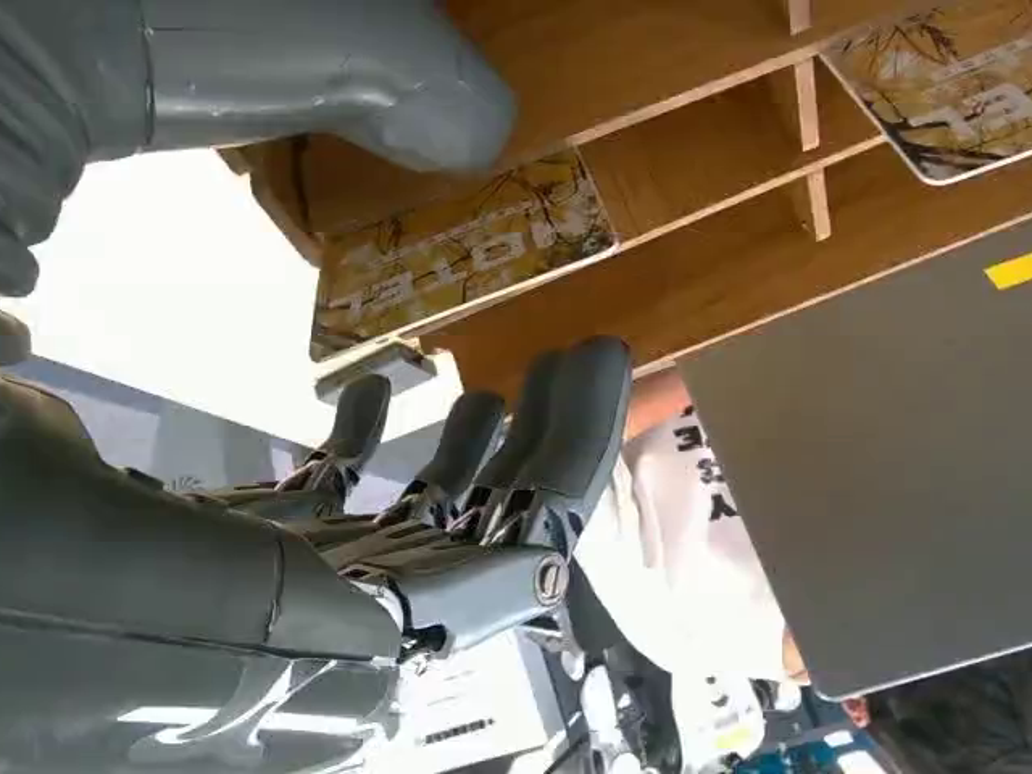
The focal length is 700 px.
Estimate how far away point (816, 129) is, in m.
0.144
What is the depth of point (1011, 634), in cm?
25.4
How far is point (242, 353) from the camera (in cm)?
41.9
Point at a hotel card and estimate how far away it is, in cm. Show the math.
Location: (463, 252)
Endpoints: (316, 307), (599, 202)
Size in the image = √((599 - 316)² + (307 - 202)²) = 302 px
Real size ≈ 5.4 cm
Depth = focal length · real size / size in the image = 700 · 5.4 / 302 = 12.5 cm
